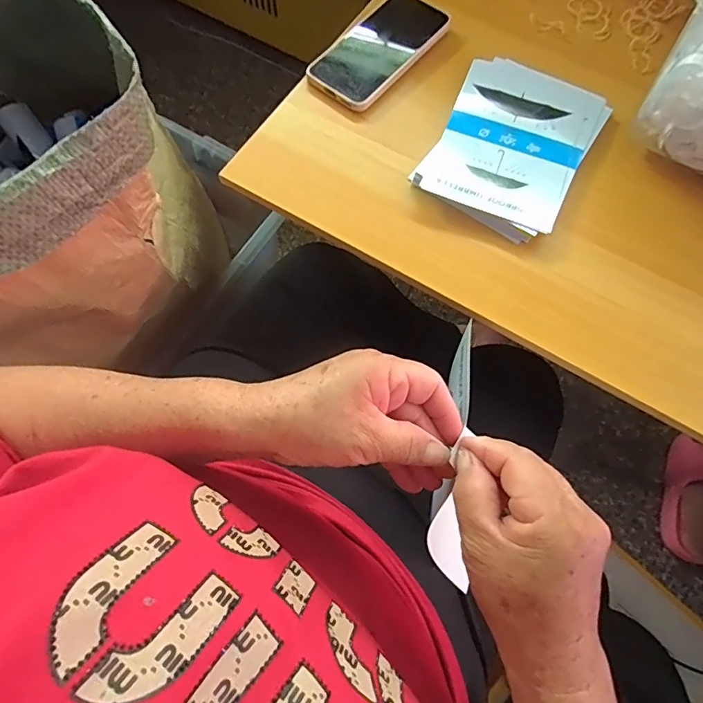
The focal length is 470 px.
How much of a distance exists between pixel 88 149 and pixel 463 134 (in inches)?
12.67

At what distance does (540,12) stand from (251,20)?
39.71 inches

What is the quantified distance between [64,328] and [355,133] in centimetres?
34.4

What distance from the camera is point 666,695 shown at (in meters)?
0.557

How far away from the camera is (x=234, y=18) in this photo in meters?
1.278

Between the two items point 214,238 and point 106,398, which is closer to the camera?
point 106,398

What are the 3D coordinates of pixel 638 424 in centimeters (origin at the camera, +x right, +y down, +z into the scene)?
(56.7, 14.4, 92.6)

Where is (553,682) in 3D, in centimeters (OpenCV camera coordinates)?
(8.8, 14.5, 20.5)

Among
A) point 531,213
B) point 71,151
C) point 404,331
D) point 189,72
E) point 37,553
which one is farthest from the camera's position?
point 189,72

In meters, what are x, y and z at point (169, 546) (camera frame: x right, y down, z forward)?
(-0.072, 0.077, 0.184)

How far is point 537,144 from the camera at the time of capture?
1.461 feet

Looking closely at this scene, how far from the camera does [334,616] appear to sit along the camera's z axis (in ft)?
0.720

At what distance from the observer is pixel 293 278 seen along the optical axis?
21.78 inches

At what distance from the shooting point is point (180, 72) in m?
1.255

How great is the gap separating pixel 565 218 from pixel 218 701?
1.400 ft

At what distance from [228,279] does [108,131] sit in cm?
39.5

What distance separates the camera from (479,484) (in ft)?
0.765

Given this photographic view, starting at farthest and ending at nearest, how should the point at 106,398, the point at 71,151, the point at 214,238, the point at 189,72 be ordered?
1. the point at 189,72
2. the point at 214,238
3. the point at 71,151
4. the point at 106,398

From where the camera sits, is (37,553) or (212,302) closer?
(37,553)

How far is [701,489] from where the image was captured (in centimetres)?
81.7

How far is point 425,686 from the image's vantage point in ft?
0.839

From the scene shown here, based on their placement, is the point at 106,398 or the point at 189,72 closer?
the point at 106,398

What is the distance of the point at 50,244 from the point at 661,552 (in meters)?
1.043
